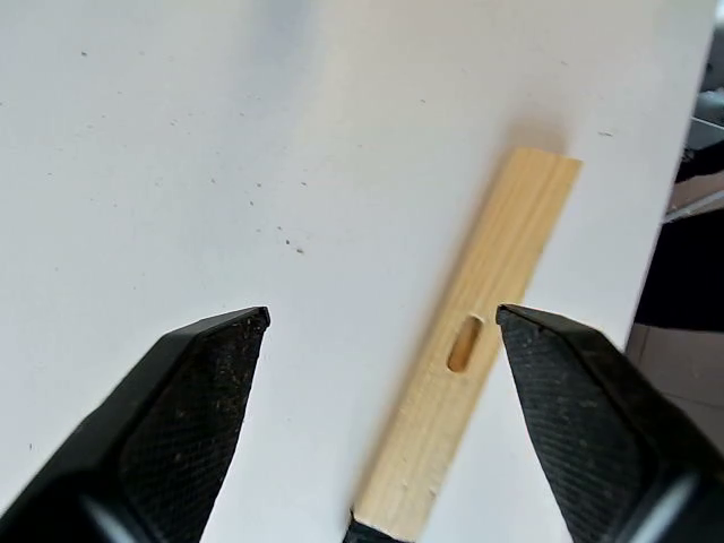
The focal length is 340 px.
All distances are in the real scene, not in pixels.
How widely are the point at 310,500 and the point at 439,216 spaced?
0.562 feet

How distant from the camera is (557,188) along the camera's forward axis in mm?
184

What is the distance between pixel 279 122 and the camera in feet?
0.62

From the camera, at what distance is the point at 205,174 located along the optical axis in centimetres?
19.0

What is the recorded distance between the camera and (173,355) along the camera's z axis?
6.4 cm

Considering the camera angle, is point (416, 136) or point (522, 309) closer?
point (522, 309)

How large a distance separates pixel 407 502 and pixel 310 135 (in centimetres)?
20.6

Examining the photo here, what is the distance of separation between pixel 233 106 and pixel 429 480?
8.98 inches

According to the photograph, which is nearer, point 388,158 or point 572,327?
point 572,327

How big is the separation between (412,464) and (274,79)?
0.22 meters

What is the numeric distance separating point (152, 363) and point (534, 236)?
18.0 centimetres

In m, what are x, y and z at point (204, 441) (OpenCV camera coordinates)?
(-0.033, 0.029, 0.068)

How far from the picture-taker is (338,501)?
18.7 cm

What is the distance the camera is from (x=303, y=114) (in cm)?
18.9

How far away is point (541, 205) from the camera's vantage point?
184 mm

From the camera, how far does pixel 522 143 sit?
0.19 m

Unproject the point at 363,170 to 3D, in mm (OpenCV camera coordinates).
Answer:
(-5, -70, 192)

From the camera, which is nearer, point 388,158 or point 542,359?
point 542,359

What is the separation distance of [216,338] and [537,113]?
0.20 metres

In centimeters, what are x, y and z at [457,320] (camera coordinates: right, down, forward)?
(4.6, 1.5, 18.5)

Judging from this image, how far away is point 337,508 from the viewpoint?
0.614 ft
